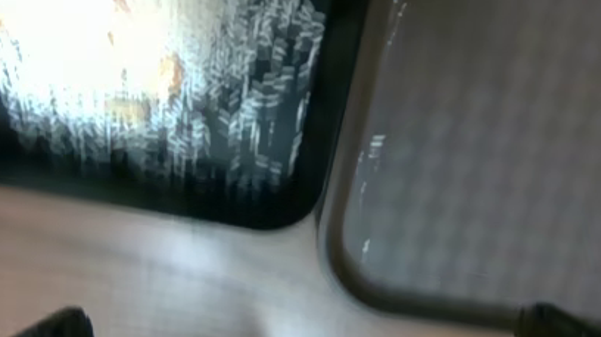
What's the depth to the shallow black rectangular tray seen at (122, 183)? 23.7 cm.
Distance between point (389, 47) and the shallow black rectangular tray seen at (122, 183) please 14.8 cm.
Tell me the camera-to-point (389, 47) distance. 23.8 cm.
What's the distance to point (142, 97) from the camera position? 23.1 cm.
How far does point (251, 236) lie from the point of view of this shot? 25.5 cm.
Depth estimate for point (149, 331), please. 26.1 cm.
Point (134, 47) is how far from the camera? 22.4 cm.
